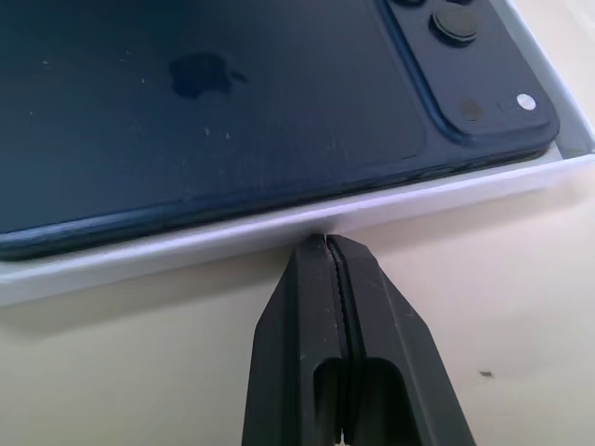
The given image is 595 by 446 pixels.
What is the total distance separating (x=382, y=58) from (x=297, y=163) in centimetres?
4.3

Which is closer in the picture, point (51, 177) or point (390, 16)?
point (51, 177)

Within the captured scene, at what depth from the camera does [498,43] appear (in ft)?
0.36

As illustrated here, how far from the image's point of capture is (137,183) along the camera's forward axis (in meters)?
0.08

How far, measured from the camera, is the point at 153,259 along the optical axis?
0.273 ft

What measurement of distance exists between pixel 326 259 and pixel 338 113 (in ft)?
0.13

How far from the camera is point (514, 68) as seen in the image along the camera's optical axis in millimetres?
107

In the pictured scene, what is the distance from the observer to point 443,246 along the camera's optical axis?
10.5 centimetres

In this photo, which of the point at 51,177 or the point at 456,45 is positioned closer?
the point at 51,177

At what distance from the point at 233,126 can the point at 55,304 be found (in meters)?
0.06

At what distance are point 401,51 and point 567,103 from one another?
5.5 centimetres

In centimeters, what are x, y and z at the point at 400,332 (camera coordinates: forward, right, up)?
(6.2, 1.8, -1.9)

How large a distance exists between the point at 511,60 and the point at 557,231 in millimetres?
55

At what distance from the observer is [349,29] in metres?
0.10

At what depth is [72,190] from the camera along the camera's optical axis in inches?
3.00

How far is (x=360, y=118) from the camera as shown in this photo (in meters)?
0.09

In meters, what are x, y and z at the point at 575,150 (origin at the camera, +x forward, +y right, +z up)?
(0.109, 0.085, 0.022)

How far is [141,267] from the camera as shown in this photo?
85 millimetres

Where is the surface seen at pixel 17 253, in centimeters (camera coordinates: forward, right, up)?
(7.5, -5.7, -0.6)

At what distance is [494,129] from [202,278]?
0.09 meters
